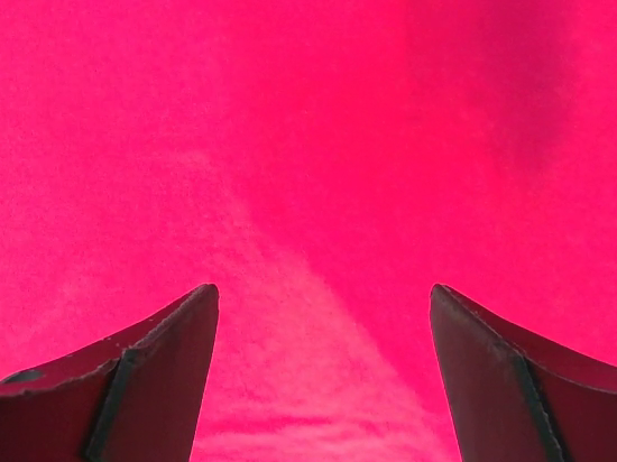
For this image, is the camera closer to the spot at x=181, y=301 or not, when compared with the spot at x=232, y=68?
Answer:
yes
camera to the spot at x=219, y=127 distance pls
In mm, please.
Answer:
219
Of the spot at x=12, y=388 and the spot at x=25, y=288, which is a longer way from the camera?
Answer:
spot at x=25, y=288
